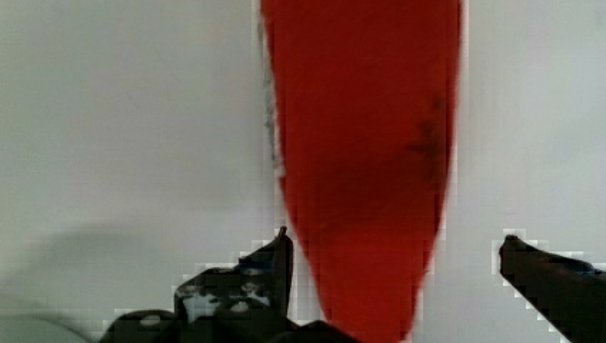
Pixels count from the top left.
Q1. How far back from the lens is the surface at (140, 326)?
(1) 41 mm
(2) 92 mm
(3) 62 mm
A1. 2

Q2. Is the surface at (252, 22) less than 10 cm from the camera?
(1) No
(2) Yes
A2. 1

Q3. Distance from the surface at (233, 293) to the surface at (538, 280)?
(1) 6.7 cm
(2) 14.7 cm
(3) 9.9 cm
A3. 3

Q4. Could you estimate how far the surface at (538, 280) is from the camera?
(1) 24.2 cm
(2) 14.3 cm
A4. 2

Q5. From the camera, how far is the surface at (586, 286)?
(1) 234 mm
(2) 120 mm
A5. 2

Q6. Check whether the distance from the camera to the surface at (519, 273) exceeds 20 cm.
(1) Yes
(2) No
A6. 2

